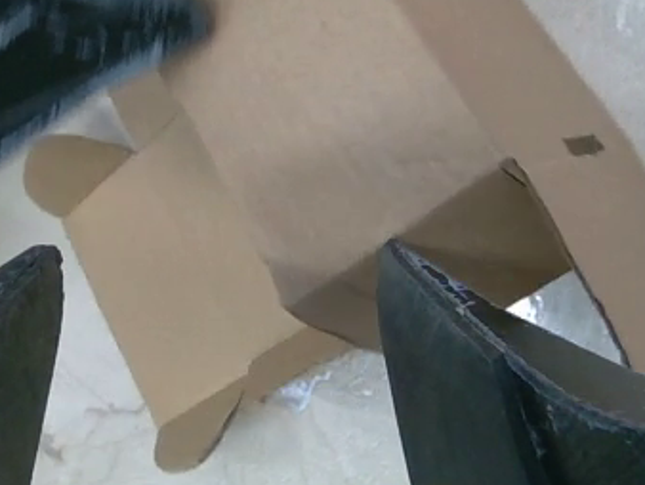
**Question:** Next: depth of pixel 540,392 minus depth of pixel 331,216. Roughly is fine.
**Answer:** -7 cm

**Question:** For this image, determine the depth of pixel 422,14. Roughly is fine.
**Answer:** 15 cm

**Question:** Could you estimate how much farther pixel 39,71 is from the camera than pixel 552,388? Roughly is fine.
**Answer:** 7 cm

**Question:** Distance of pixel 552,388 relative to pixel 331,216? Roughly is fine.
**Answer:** 8 cm

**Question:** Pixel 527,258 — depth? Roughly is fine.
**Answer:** 15 cm

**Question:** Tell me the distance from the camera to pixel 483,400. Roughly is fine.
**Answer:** 9 cm

